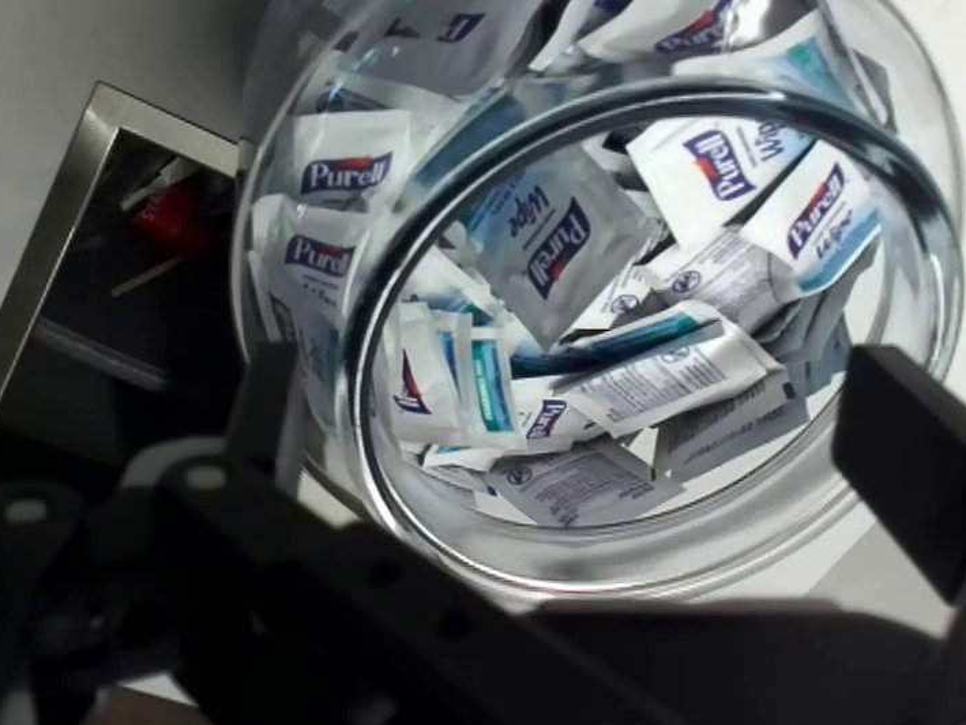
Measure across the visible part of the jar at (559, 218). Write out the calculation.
Physical size ≈ 18.6 cm
Edges: (243, 195), (957, 249)
Size in pixels = √((957 - 243)² + (249 - 195)²) = 716 px
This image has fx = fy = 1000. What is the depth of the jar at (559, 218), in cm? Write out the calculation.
Depth = focal length · physical size / size in pixels = 1000 · 18.6 / 716 = 26.0 cm
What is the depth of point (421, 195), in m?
0.228
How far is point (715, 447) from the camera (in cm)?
34.4
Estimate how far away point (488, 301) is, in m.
0.300
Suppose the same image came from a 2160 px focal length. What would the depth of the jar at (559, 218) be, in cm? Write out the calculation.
Depth = focal length · physical size / size in pixels = 2160 · 18.6 / 716 = 56.1 cm
